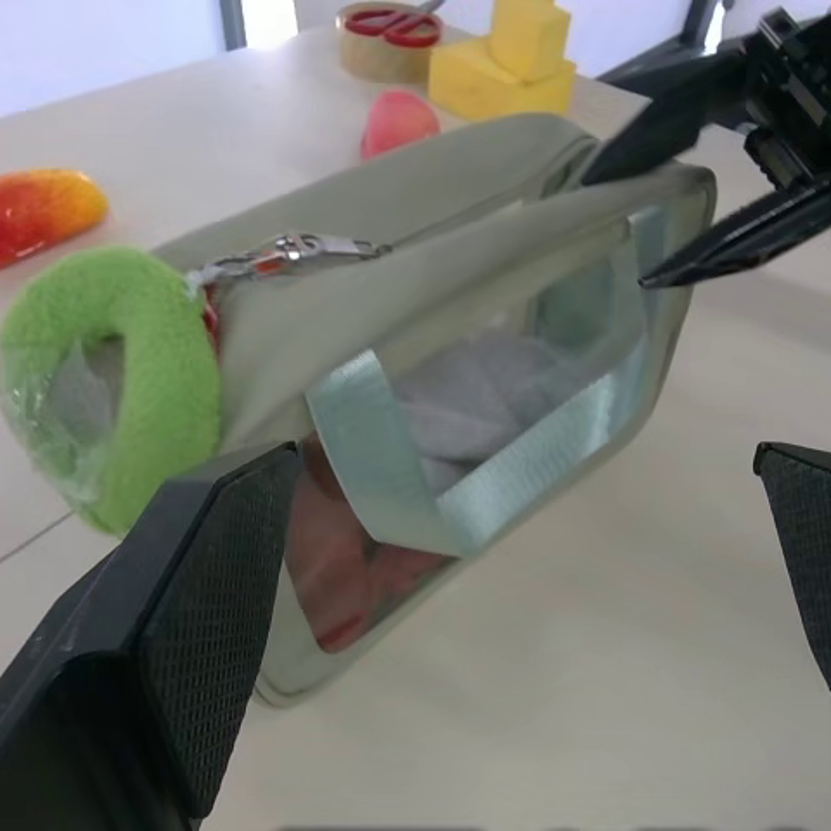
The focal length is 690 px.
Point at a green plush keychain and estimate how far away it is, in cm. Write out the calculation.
Position in the image: (106, 295)
Edges: (29, 451), (201, 297)
Apparent size = √((201 − 29)² + (451 − 297)²) = 231 px
Actual size ≈ 5.7 cm
Depth = focal length × actual size / apparent size = 690 × 5.7 / 231 = 17.0 cm
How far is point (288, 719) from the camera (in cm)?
24.8
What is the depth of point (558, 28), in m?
0.606
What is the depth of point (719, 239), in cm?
22.6
